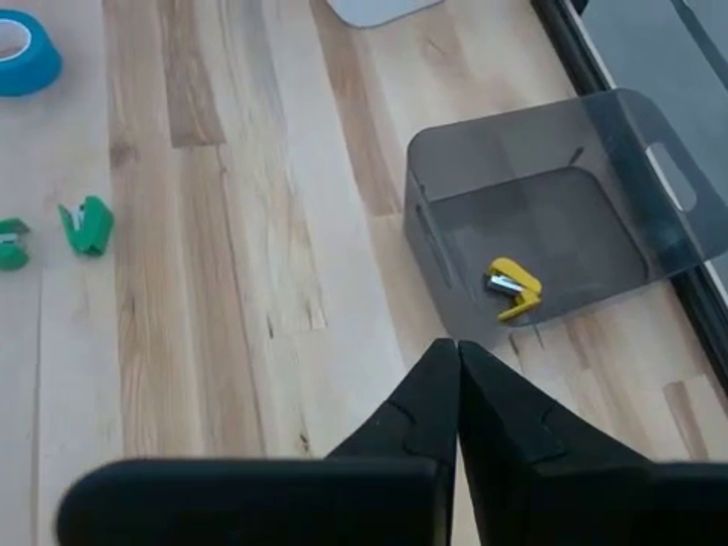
Which one is closer to the lens, the surface at <674, 366> or the surface at <270, 32>, in this image?
the surface at <674, 366>

Tell me how far into the scene the surface at <301, 172> sits, measured from the camera. I need it in metres.
approximately 0.391m

The surface at <276, 231> or the surface at <492, 378>: which one is nearer the camera?
the surface at <492, 378>

So how far away from us is the surface at <261, 237> in this picture in metres?
approximately 0.365m

Range to the surface at <284, 181> in metres?
approximately 0.386m

Estimate, in the real 3D scene, the distance from the surface at <301, 172> to the surface at <492, 378>. I need it in metres.
approximately 0.330m

